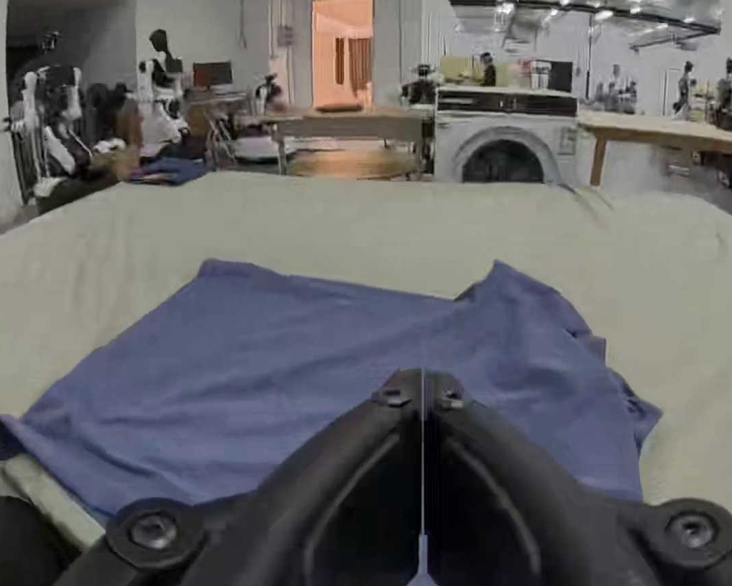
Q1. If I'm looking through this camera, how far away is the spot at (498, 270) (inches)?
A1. ~19.2 in.

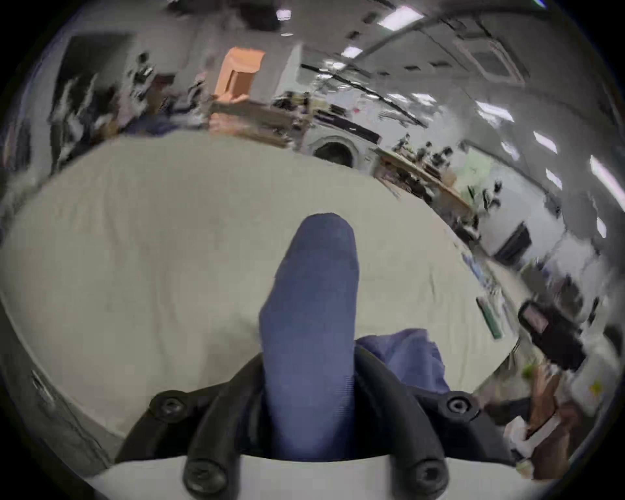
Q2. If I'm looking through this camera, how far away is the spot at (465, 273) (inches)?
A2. ~22.6 in.

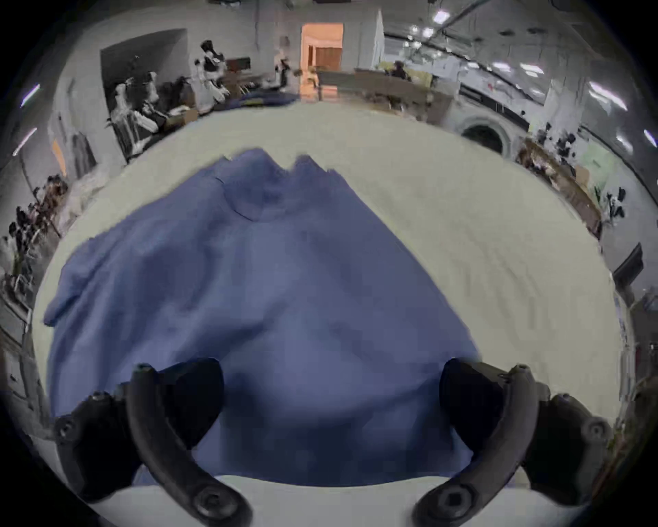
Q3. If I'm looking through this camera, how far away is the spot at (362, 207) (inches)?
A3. ~6.7 in.

